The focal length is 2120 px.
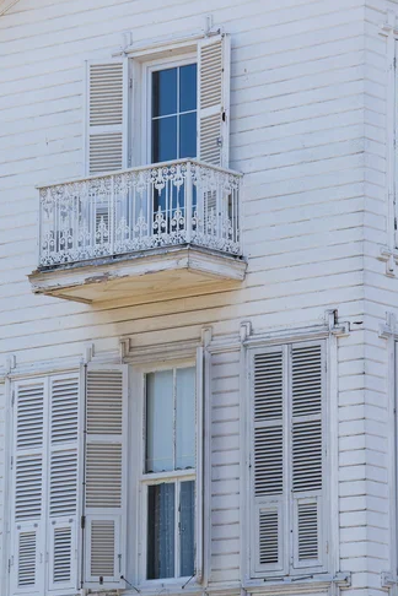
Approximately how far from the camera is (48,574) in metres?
24.3

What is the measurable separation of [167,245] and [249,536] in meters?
3.31

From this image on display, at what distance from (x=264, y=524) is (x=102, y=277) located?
131 inches

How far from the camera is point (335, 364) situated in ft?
74.7

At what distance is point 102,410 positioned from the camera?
24.2 metres

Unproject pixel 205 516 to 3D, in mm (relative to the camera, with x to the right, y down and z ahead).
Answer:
(74, 2391, 23141)

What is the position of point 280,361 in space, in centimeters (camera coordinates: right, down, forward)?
(89, 69, 2324)

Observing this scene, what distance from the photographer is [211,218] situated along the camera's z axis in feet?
77.4

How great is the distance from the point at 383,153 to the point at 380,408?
2.89 m

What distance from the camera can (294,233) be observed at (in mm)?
23437

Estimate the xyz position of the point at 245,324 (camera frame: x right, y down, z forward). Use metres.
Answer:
(0.51, 0.29, 23.63)

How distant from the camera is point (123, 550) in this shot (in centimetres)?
2384

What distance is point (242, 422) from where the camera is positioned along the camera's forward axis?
23324 millimetres

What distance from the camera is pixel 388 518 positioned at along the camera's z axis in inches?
883

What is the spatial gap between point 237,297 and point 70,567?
3.61 meters

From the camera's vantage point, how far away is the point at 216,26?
24575mm

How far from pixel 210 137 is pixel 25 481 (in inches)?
180

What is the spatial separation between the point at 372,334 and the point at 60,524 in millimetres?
4361
